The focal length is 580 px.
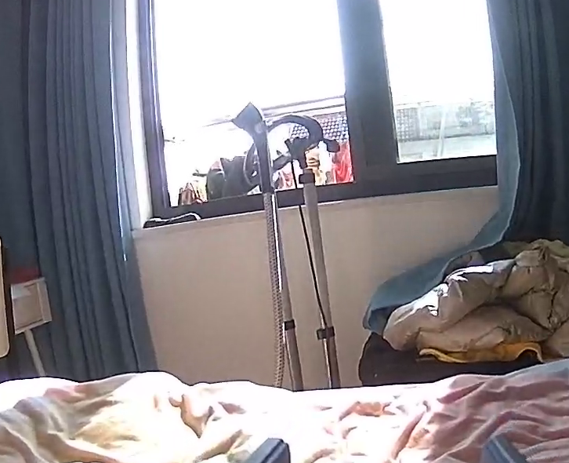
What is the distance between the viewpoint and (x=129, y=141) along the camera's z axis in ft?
6.65

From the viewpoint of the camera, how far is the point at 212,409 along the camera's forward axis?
2.047 ft

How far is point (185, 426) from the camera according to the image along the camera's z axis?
60.9 centimetres

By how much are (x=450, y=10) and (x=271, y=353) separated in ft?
4.26

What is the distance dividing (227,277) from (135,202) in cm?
44.3

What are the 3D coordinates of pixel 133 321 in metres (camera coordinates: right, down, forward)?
(-0.522, 0.293, 1.951)

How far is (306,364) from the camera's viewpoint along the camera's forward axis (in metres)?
1.67

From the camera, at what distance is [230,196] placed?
6.709ft

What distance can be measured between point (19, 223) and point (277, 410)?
1735 mm

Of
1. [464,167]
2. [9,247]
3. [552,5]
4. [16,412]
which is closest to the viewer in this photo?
[16,412]

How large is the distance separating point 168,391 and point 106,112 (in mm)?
1473

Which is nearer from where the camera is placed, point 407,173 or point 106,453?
point 106,453

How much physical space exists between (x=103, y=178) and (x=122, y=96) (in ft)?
1.00

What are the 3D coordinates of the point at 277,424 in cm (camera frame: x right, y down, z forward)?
(-1.0, 19.3, 57.3)

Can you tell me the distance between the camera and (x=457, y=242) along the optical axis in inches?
68.83

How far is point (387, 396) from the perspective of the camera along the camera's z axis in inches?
25.02

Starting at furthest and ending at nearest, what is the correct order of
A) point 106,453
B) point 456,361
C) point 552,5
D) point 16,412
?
point 552,5
point 456,361
point 16,412
point 106,453

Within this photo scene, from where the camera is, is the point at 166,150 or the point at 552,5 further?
the point at 166,150

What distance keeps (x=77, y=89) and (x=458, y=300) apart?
1.47m

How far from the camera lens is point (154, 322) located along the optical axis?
199.5 cm

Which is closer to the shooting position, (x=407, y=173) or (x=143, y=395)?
(x=143, y=395)

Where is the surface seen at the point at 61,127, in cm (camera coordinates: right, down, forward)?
(-79.4, -37.9, 195.3)

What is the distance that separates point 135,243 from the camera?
1999 mm
